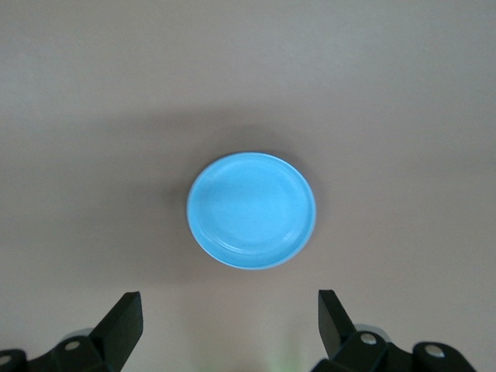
What's the blue plate's width (cm)? Tell me briefly.
20.0 cm wide.

